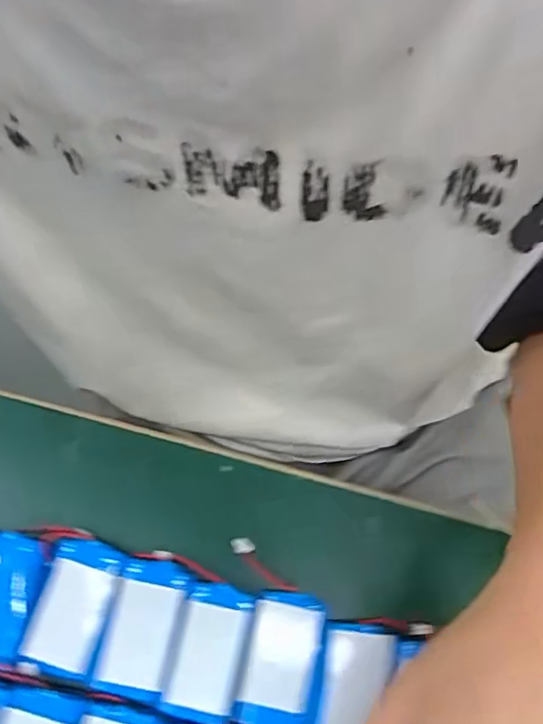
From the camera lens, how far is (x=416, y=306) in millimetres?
310

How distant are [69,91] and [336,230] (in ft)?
0.389

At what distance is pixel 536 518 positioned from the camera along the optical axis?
238mm

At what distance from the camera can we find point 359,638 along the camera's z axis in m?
0.284

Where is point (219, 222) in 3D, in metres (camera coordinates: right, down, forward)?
(-0.024, -0.062, 0.290)

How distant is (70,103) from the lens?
0.817 ft

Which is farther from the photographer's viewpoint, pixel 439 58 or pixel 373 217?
pixel 373 217

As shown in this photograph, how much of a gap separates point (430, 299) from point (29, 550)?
0.800ft

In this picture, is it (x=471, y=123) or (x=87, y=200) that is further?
(x=87, y=200)

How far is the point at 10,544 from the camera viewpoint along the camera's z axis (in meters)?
0.300

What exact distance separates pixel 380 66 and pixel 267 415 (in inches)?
10.24

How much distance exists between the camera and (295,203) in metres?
0.267

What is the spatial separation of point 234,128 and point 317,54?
0.046 m

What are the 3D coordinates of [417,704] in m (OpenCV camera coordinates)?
(0.057, 0.134, 0.211)

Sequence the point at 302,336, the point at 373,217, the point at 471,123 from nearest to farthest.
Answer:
1. the point at 471,123
2. the point at 373,217
3. the point at 302,336

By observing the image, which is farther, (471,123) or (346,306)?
(346,306)

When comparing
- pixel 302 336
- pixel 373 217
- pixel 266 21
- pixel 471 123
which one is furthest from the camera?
pixel 302 336

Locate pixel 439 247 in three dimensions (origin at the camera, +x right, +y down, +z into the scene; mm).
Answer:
(75, -49, 279)

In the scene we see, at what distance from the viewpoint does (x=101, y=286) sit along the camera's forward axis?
0.356m

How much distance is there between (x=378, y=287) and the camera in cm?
30.4

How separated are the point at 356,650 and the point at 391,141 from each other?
230 mm

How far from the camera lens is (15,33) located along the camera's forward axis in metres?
0.229

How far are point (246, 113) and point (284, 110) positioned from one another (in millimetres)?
15
